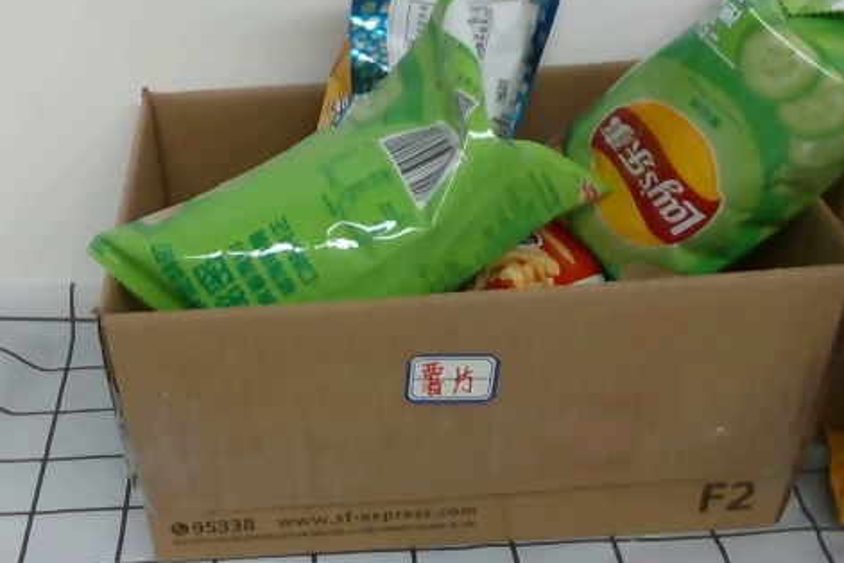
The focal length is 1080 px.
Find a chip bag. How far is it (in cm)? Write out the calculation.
Position in the image: (728, 131)
Opposite edges: (662, 52), (810, 203)
Size in pixels = sqrt((810 - 662)^2 + (203 - 52)^2) = 211 px
Real size ≈ 8.9 cm
Distance = focal length * real size / size in pixels = 1080 * 8.9 / 211 = 45.6 cm
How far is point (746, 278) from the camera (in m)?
0.429
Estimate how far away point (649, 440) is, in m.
0.483
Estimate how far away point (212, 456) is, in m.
0.483
